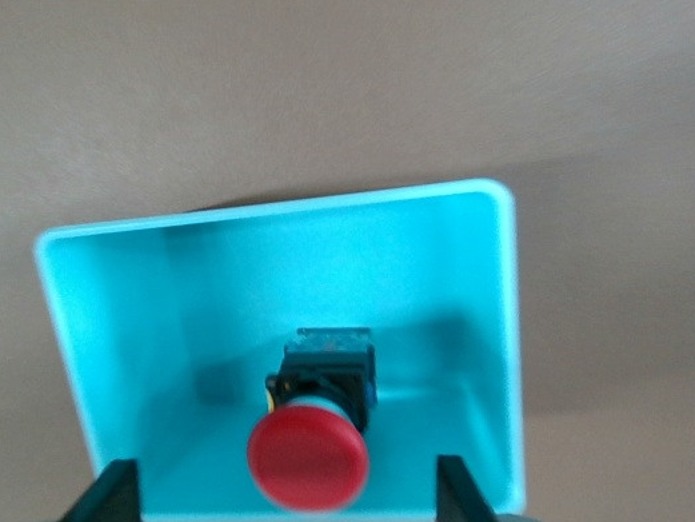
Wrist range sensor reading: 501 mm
Question: In this picture, how far from the camera is the surface at 555,238? Report lengths in inches.
Answer: 8.3

Question: Hey, which is nearer the camera, the surface at 542,58 or the surface at 10,426?
Answer: surface at 542,58

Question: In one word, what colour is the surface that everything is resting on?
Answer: Brown

Question: farther from camera: the cyan box @ 146,337 or the red button @ 307,450?
Answer: cyan box

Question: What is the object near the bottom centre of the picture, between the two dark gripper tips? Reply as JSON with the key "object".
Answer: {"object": "red push button with a black base"}

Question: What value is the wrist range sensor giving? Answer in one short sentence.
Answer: The wrist range sensor reads 501 mm.

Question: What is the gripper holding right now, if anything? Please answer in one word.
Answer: Nothing

